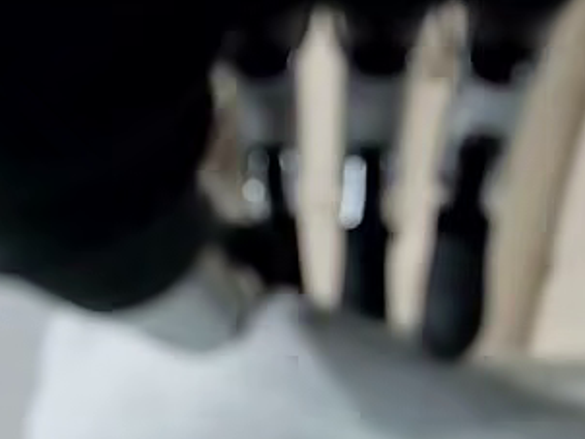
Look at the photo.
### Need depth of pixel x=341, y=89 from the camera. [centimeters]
about 11.5 cm

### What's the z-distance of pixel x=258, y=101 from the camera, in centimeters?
about 11.8 cm

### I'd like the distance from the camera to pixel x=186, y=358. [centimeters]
about 10.7 cm

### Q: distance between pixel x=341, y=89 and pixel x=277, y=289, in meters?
about 0.039 m

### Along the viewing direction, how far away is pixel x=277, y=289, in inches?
about 4.6 in

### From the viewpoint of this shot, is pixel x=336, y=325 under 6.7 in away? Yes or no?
yes

